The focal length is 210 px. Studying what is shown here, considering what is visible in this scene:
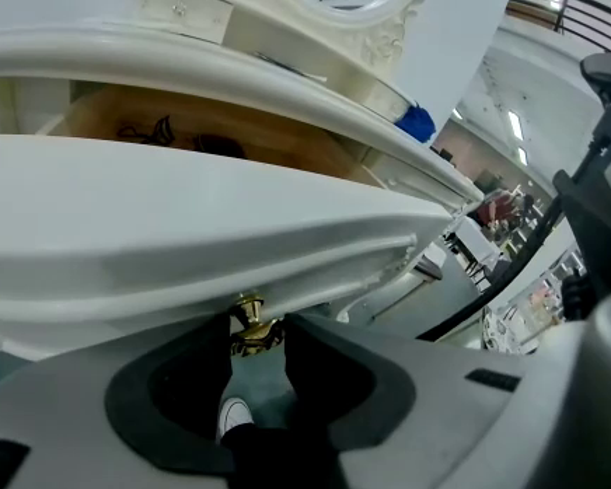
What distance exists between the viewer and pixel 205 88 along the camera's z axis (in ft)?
0.331

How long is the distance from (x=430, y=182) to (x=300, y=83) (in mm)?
317

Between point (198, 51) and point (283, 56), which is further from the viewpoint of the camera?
point (283, 56)

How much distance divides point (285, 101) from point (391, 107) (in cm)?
54.0

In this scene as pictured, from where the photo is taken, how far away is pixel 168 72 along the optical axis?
0.259ft

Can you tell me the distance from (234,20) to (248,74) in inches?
13.28

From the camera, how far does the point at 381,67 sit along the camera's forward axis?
0.517m

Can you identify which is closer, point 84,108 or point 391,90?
point 84,108

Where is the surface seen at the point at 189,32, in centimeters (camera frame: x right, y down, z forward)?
(-17.4, -35.0, 21.1)

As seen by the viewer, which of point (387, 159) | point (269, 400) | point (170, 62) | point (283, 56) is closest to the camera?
point (170, 62)

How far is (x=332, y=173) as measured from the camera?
0.923 ft

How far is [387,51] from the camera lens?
0.479 meters

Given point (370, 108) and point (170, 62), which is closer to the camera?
point (170, 62)

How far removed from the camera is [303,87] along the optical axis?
13.6cm

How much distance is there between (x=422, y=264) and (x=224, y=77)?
905 mm

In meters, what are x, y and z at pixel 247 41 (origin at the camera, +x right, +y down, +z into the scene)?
(-0.104, -0.436, 0.321)

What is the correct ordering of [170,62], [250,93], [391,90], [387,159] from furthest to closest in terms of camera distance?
[391,90], [387,159], [250,93], [170,62]

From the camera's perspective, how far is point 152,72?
74 mm

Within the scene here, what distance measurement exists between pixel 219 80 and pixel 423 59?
84.8 cm

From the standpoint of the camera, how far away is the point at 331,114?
163mm

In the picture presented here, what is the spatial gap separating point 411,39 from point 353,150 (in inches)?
24.09

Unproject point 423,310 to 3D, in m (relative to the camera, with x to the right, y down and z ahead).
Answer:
(0.768, 0.432, 1.338)

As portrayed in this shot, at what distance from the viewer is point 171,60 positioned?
0.245 feet
